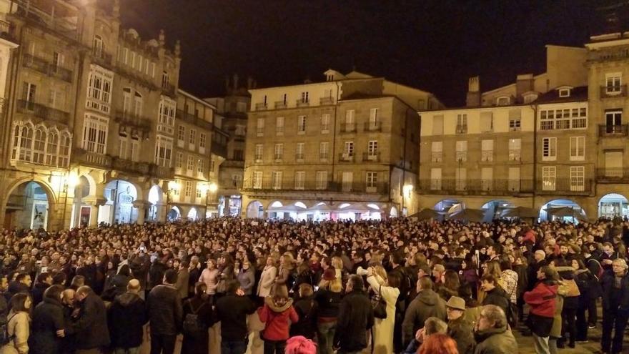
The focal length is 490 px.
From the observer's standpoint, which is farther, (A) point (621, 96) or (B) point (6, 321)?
(A) point (621, 96)

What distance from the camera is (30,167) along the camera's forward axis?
99.8ft

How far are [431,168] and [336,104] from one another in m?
10.7

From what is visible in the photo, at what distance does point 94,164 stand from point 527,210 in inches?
1125

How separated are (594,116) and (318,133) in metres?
22.7

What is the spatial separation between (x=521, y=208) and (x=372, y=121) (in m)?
19.0

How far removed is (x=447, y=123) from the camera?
42031 mm

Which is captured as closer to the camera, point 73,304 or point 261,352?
point 73,304

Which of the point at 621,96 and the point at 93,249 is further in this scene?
the point at 621,96

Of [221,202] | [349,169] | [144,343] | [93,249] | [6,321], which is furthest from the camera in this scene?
[221,202]

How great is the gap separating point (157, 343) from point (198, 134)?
142 ft

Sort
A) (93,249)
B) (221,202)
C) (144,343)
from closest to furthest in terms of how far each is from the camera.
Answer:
(144,343)
(93,249)
(221,202)

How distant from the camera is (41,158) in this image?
102 ft

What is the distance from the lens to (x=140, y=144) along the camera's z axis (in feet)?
133

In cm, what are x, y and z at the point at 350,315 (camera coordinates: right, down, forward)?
(51, 197, 698)

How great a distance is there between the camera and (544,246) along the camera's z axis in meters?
11.9

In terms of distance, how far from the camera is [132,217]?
40.8 m

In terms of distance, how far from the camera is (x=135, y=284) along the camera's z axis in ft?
23.2

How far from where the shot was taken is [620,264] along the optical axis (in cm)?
843

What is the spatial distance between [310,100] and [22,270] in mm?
37721

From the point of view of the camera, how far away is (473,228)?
69.7 feet

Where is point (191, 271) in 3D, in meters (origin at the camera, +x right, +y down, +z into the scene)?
(-2.71, 2.09, 10.88)

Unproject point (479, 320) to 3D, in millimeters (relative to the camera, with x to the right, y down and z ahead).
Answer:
(1639, 1423, 4871)
